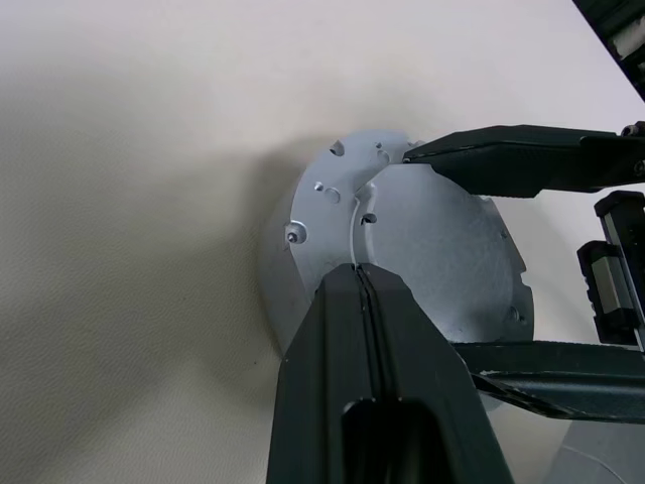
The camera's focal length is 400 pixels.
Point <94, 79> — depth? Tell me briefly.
The image puts point <94, 79> at a depth of 12.5 centimeters.

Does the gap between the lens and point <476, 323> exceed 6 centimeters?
yep

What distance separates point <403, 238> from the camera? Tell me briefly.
The camera sees point <403, 238> at a depth of 11.9 centimeters.

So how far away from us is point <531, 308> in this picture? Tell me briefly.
The camera is separated from point <531, 308> by 13.4 centimeters.

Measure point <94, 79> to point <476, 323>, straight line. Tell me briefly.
The 3D distance between point <94, 79> and point <476, 323> comes to 14.3 centimeters.

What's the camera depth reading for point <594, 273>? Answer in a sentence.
In this image, the depth of point <594, 273> is roughly 13.7 centimeters.

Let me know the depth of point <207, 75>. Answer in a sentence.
From the look of it, point <207, 75> is 14.8 centimeters from the camera.

